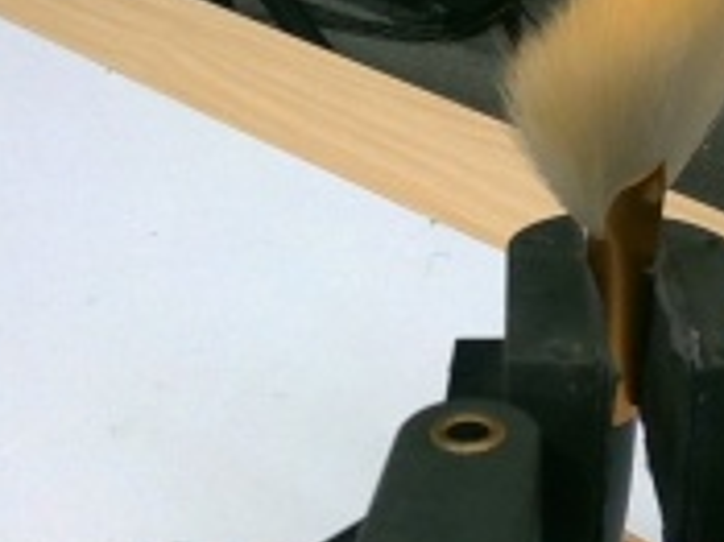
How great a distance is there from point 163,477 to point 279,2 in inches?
54.38

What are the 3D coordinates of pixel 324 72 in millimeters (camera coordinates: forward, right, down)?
(501, -19, -109)

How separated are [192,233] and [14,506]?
0.417 ft

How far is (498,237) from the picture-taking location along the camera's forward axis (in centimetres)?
39.7

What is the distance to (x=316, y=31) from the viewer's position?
1621 millimetres

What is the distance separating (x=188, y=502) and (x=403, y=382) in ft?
0.260

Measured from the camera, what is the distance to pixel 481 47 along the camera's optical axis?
1.667 meters

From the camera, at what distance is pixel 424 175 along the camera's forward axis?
43.2cm

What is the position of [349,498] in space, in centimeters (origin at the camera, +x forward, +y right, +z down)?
(29.1, -0.3, 7.1)

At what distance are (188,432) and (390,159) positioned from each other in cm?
18.2

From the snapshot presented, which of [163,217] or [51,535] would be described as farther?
[163,217]

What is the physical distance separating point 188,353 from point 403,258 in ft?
0.292

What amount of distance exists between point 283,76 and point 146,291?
18.0cm

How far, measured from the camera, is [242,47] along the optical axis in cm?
52.2

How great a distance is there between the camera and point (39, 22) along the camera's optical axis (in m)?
0.547

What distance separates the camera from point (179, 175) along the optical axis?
1.355 ft

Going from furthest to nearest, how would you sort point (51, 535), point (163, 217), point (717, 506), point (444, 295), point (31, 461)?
1. point (163, 217)
2. point (444, 295)
3. point (31, 461)
4. point (51, 535)
5. point (717, 506)

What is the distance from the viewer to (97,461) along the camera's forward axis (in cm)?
31.0

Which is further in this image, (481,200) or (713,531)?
(481,200)

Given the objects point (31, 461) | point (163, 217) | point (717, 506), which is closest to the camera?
point (717, 506)

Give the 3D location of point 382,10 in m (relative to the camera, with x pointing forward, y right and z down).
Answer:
(1.682, 0.042, -0.486)

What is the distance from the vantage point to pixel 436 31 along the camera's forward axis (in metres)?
1.638

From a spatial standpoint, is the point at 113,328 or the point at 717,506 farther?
the point at 113,328
